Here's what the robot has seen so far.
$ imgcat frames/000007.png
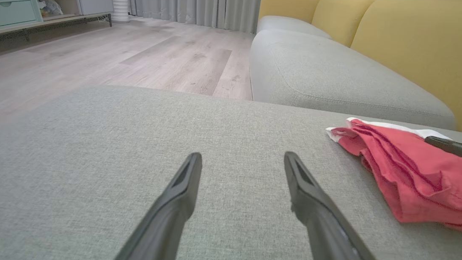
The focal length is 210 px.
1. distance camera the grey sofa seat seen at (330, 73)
23.9 in.
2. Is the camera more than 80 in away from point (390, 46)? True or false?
False.
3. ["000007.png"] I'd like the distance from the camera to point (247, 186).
7.1 in.
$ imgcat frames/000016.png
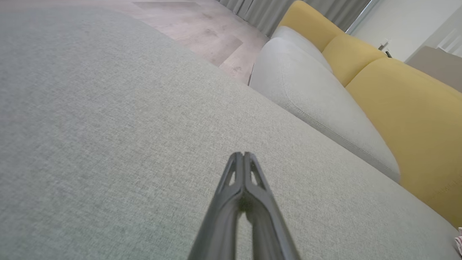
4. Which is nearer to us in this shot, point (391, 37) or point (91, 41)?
Point (91, 41).
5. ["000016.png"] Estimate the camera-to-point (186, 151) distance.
7.4 in.
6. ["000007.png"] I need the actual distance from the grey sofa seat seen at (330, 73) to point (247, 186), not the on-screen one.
21.8 in.
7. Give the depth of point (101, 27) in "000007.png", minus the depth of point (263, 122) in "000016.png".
81.9 in.
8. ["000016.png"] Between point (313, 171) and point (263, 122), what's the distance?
3.8 in.
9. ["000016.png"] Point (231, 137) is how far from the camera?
9.1 in.
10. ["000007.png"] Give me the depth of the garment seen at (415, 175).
6.3 in.
